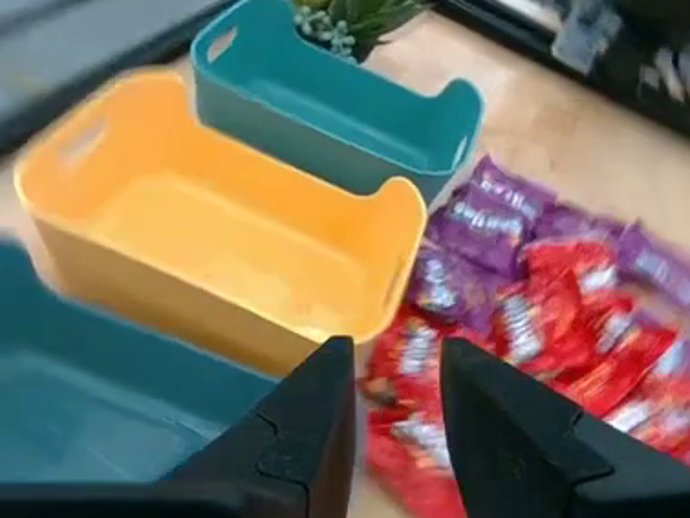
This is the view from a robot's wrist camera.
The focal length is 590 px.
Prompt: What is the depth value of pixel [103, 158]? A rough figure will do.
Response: 0.36 m.

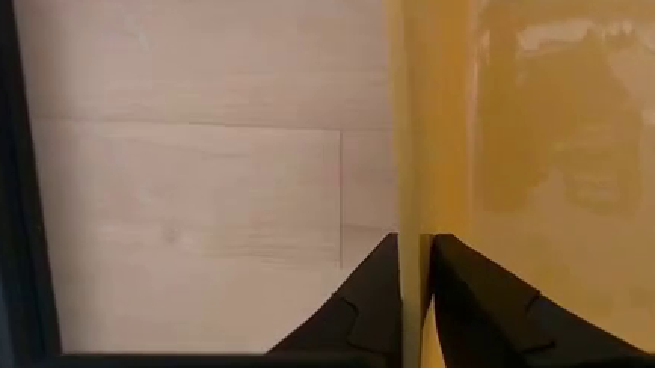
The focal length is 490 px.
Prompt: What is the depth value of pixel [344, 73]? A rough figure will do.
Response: 0.15 m.

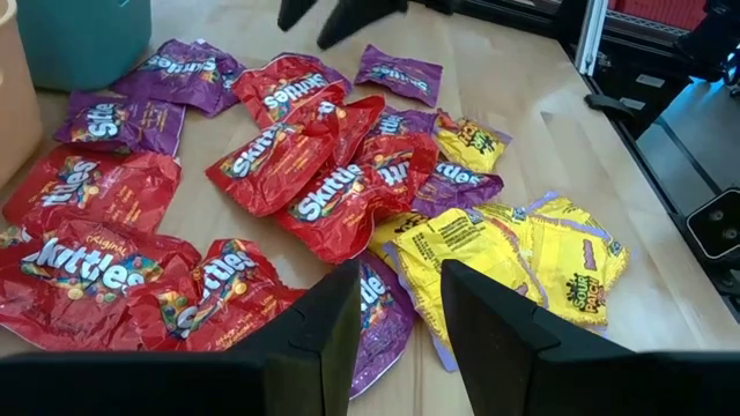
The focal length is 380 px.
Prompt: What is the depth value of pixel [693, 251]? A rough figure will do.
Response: 0.29 m.

